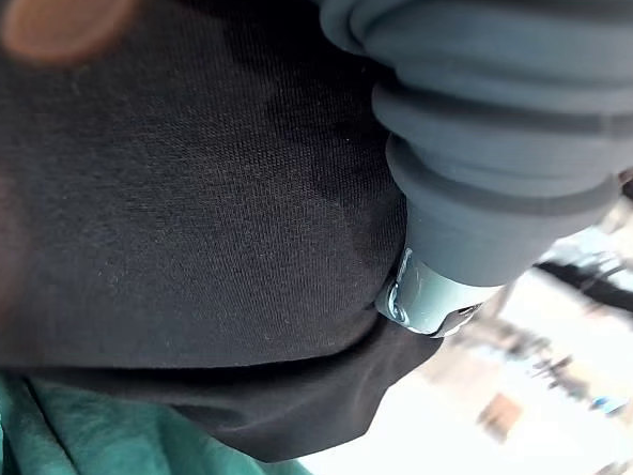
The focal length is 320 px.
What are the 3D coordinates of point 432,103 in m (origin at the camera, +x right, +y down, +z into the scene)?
(0.028, -0.032, 0.077)

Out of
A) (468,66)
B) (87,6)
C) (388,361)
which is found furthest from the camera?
(388,361)

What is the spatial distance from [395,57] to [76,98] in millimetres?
89

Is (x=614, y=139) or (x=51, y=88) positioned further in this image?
(x=51, y=88)

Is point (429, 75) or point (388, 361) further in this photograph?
point (388, 361)

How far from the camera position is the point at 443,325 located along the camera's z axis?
0.338ft

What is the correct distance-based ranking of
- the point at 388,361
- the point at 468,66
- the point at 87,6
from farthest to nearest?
1. the point at 388,361
2. the point at 87,6
3. the point at 468,66

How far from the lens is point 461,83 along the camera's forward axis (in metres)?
0.07

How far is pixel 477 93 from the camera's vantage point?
69 millimetres

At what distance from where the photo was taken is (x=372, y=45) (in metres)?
0.08

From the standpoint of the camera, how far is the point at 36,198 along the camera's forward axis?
10.3cm

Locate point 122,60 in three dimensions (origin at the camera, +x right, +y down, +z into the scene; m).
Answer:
(-0.054, -0.049, 0.093)

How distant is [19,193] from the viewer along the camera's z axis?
10.3 centimetres

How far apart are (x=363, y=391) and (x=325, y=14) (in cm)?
13.5

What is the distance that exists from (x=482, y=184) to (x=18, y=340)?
0.17 metres

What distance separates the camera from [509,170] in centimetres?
7.6

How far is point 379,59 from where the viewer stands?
0.265 ft

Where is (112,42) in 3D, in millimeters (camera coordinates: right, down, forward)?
(-56, -54, 93)

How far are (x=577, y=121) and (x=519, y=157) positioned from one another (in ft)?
0.04

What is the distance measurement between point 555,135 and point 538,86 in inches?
0.48

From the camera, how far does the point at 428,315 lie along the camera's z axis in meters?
0.10
